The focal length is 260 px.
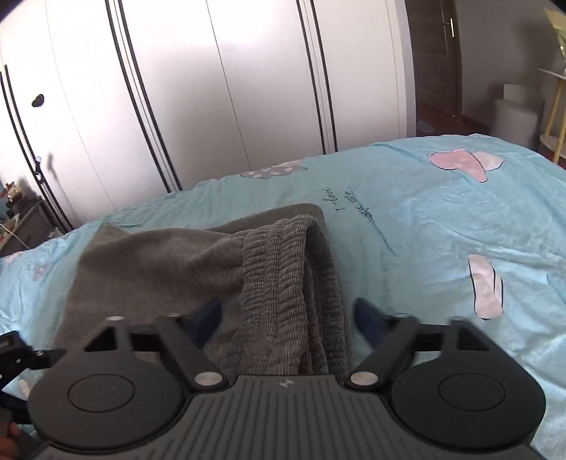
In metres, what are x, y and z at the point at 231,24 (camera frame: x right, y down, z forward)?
(-0.240, -0.907, 0.808)

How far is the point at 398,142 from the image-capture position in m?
0.496

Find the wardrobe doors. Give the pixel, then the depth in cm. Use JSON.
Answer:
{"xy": [212, 88], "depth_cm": 98.4}

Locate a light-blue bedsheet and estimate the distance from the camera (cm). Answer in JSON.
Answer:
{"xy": [425, 219], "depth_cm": 29.3}

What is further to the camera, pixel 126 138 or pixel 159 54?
pixel 126 138

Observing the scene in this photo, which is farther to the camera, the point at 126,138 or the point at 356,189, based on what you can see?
the point at 126,138

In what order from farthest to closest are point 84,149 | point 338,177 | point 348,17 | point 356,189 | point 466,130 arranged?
1. point 466,130
2. point 84,149
3. point 348,17
4. point 338,177
5. point 356,189

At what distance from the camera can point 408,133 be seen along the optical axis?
1.223 metres

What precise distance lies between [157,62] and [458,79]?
2364mm

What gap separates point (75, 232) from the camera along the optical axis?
533mm

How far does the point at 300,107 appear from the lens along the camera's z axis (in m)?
1.095

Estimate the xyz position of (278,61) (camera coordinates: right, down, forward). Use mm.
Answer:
(-42, -776, 945)

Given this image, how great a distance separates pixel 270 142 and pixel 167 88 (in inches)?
21.79

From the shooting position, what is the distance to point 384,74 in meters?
1.015

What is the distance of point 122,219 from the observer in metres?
0.497

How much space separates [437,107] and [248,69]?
7.192 feet

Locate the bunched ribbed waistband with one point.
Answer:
(279, 283)

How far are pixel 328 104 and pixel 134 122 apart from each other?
3.024 ft

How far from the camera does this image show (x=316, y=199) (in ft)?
1.173

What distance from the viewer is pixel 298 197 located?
1.359ft
